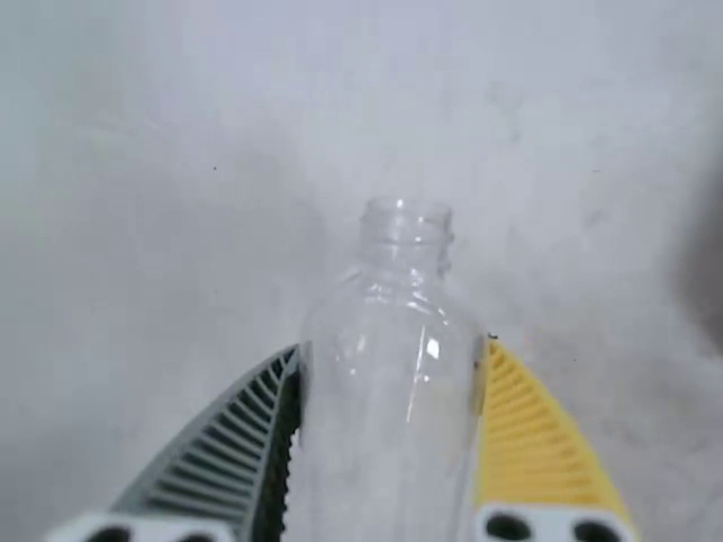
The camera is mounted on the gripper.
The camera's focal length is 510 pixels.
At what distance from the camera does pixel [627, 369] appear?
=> ~0.195 m
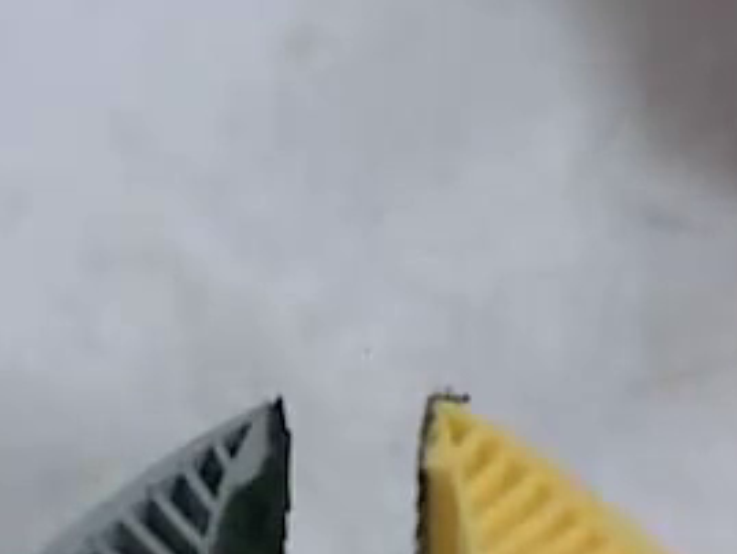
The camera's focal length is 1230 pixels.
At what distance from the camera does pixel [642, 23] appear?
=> ~0.223 m
